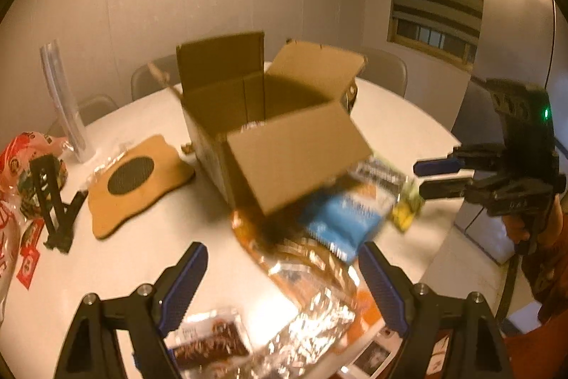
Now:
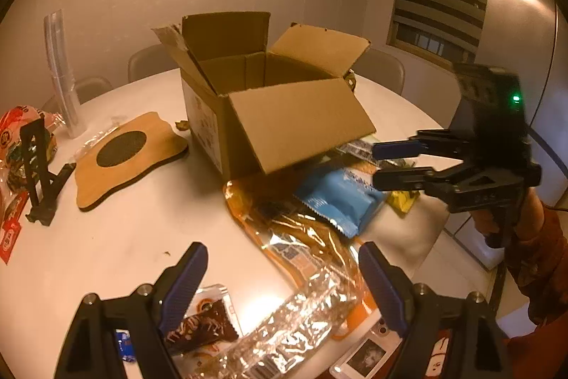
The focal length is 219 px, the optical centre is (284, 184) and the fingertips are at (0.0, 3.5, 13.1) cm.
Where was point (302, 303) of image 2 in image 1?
[304, 323]
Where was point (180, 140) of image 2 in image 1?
[187, 167]
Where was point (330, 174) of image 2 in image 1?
[330, 200]
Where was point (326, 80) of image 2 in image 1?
[322, 106]
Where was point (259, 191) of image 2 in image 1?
[264, 219]
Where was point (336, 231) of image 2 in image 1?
[336, 254]
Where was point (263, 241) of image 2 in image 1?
[269, 267]
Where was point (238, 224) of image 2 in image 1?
[246, 251]
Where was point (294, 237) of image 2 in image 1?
[297, 261]
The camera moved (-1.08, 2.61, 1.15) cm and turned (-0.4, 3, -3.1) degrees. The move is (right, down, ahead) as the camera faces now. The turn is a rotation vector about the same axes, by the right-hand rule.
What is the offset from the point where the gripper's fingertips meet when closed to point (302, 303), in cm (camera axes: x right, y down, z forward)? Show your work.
Match in image 1: (304, 323)
Lens distortion: too large to triangulate
Depth by eye ≈ 14.2 cm
Right of the camera ≈ 1.3 cm
Down from the camera ≈ 8.6 cm
From the fingertips = (right, down, depth) - fingertips = (1.3, 8.6, 14.2) - (0.0, 3.5, 13.1) = (1.3, 5.1, 1.1) cm
Would closing now pinch that exact spot? no
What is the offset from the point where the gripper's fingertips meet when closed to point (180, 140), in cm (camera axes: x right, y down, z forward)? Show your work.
Match in image 1: (187, 167)
Lens distortion: too large to triangulate
Depth by eye ≈ 29.0 cm
Right of the camera ≈ -15.2 cm
Down from the camera ≈ -6.5 cm
From the fingertips = (right, down, depth) - fingertips = (-15.2, -6.5, 29.0) - (0.0, 3.5, 13.1) = (-15.2, -10.0, 15.9) cm
Would closing now pinch that exact spot? no
